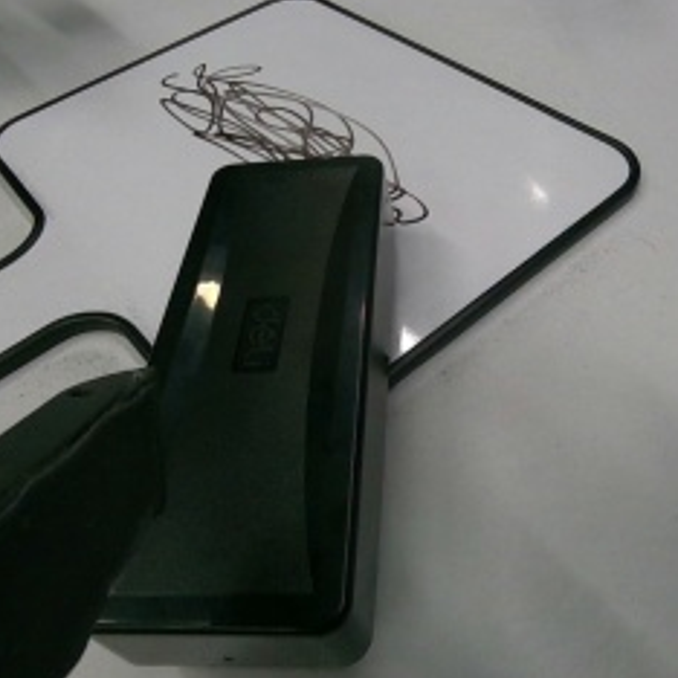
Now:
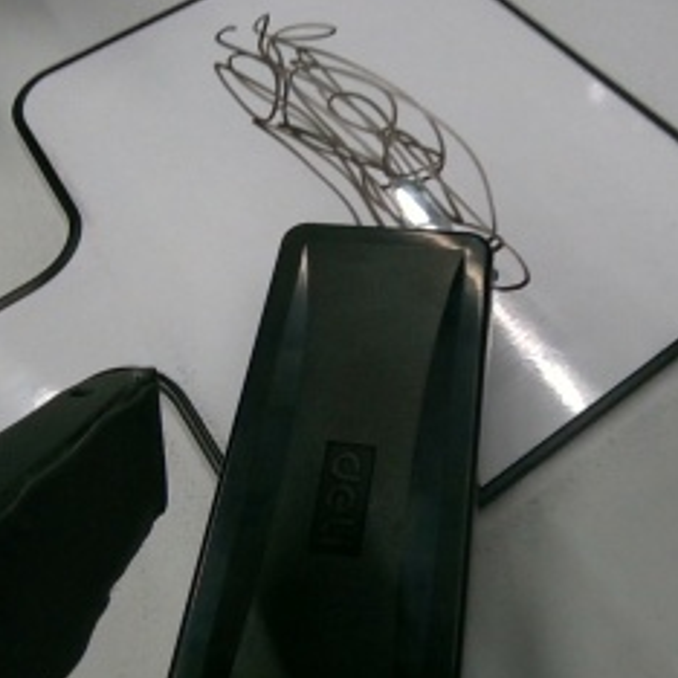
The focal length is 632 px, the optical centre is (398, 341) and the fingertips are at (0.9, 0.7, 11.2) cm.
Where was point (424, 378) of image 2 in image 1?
[327, 247]
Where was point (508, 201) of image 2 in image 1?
[408, 164]
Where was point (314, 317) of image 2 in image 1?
[236, 222]
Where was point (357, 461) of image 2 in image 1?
[273, 309]
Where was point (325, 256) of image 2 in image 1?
[244, 183]
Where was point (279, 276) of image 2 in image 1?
[206, 206]
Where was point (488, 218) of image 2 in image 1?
[391, 177]
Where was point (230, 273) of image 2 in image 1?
[172, 239]
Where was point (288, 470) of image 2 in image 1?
[215, 321]
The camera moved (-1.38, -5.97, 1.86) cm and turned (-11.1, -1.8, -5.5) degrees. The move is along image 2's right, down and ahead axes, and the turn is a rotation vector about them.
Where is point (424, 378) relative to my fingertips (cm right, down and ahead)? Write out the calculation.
Match in image 1: (327, 247)
Lens distortion: small
With the camera's turn undone = (327, 247) rotated by (11.1, 1.8, 5.5) degrees = (360, 111)
Disparity in y = 111 - 378 = -267 px
Pixels from centre = 111 - 341 = -230 px
Depth = (focal length · move down - pixels from centre · move ahead) / disparity = (632 · (-5.97) - (-230) · 1.86) / (-267) = (-3773.04 - (-427.8)) / (-267) = -3345.24 / (-267) = 12.5 cm
Right of the camera = (x - centre x) · depth / focal length = (424 - 398) · 12.5 / 632 = 0.5 cm
Down from the camera = (y - centre y) · depth / focal length = (378 - 341) · 12.5 / 632 = 0.7 cm
Offset = (right, down, depth) - fingertips = (0.5, 0.7, 12.5) - (0.9, 0.7, 11.2) = (-0.4, 0.0, 1.3) cm
Between the fingers? maybe
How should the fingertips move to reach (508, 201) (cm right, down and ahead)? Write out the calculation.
Match in image 1: (408, 164)
Lens distortion: small
With the camera's turn undone = (408, 164) rotated by (11.1, 1.8, 5.5) degrees = (454, 25)
Disparity in y = 25 - 201 = -176 px
Pixels from centre = 25 - 341 = -316 px
Depth = (focal length · move down - pixels from centre · move ahead) / disparity = (632 · (-5.97) - (-316) · 1.86) / (-176) = (-3773.04 - (-587.76)) / (-176) = -3185.28 / (-176) = 18.1 cm
Right of the camera = (x - centre x) · depth / focal length = (508 - 398) · 18.1 / 632 = 3.2 cm
Down from the camera = (y - centre y) · depth / focal length = (201 - 341) · 18.1 / 632 = -4.0 cm
Offset = (right, down, depth) - fingertips = (3.2, -4.0, 18.1) - (0.9, 0.7, 11.2) = (2.3, -4.7, 6.9) cm
Between the fingers? no
